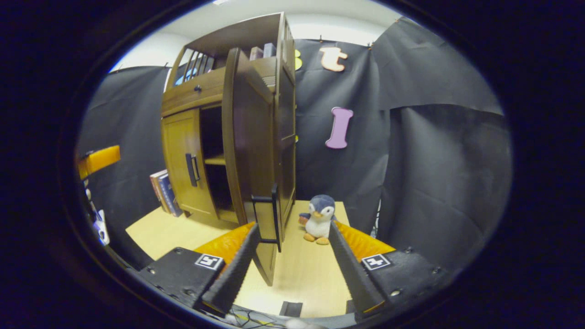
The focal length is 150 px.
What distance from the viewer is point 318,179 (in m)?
1.010

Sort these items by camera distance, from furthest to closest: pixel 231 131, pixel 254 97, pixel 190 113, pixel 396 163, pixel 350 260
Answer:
pixel 396 163, pixel 190 113, pixel 254 97, pixel 231 131, pixel 350 260

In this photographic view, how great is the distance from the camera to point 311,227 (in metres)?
0.538

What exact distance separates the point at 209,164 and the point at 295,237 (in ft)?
1.617

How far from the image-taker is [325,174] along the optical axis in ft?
3.257

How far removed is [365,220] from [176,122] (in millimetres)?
1390

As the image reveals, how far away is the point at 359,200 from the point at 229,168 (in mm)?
1060

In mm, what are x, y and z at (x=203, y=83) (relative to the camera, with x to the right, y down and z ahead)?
(-318, -338, 351)

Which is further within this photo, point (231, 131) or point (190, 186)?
point (190, 186)

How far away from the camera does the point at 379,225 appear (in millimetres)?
835

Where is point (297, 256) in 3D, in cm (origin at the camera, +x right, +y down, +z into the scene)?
(1.5, 37.2, 44.8)

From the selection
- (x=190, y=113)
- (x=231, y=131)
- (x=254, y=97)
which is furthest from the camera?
(x=190, y=113)

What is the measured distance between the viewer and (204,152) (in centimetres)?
46.1

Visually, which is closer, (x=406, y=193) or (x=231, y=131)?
(x=231, y=131)

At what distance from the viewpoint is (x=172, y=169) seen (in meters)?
0.494

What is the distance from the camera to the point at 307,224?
560mm

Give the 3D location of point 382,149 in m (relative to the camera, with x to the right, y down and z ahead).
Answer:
(0.620, -0.145, 0.868)

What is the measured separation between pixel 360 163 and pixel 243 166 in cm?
93.6

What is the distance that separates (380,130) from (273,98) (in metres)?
0.816

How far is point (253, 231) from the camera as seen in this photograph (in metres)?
0.127

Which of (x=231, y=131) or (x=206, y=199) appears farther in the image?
(x=206, y=199)

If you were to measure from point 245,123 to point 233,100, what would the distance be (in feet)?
0.145

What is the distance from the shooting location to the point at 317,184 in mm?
1024
